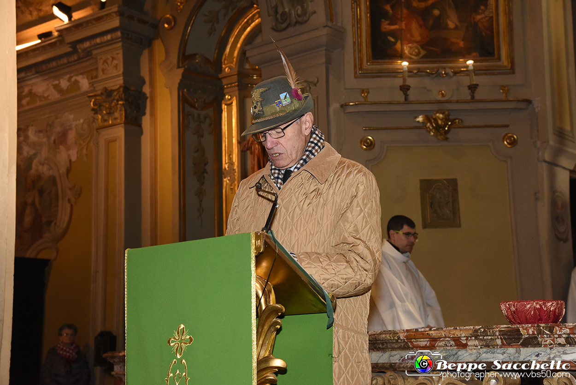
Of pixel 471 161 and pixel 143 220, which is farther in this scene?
pixel 143 220

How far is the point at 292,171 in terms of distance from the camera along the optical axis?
2.28 metres

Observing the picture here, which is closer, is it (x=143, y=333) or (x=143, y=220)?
(x=143, y=333)

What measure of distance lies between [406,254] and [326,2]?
2.49 m

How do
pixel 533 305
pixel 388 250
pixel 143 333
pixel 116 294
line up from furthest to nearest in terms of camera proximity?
pixel 116 294, pixel 388 250, pixel 533 305, pixel 143 333

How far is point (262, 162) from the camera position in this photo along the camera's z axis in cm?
692

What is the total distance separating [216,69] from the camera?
9180 mm

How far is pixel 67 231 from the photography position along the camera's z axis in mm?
9219

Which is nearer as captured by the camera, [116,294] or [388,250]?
[388,250]

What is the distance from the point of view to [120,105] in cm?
846

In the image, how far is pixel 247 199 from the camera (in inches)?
95.9

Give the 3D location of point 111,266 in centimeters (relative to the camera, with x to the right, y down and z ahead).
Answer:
(-232, 97, 838)

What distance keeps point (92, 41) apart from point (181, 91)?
4.72 feet

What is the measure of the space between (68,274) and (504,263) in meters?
6.05

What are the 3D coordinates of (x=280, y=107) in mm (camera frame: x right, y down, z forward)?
(-24, -285, 2154)

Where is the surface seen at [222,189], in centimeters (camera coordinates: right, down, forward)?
(-93, -4, 902)

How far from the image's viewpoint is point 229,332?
153 centimetres

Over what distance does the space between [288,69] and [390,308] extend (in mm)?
3396

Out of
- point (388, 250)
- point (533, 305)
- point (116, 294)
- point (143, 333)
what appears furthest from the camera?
point (116, 294)

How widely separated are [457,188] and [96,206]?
510 cm

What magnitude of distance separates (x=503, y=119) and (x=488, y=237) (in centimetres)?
112

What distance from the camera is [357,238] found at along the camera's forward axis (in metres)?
2.01

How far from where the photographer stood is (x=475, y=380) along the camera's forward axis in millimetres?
2418
